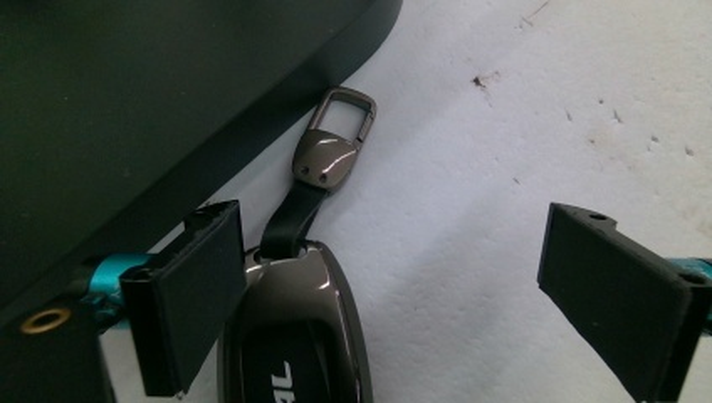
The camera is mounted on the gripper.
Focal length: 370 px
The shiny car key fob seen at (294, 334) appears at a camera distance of 10.4 cm.
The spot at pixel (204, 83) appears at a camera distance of 14.1 cm.
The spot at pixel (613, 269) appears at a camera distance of 7.1 cm.
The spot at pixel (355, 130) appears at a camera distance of 13.8 cm.
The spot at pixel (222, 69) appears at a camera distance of 14.3 cm.
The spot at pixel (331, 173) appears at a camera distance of 12.6 cm.
